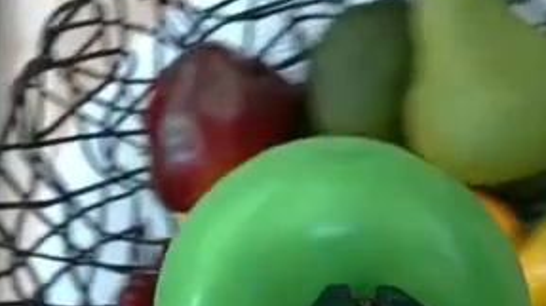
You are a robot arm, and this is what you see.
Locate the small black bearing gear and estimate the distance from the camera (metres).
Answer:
Small black bearing gear not visible.
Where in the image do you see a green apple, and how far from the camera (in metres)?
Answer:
(341, 268), 0.109 m
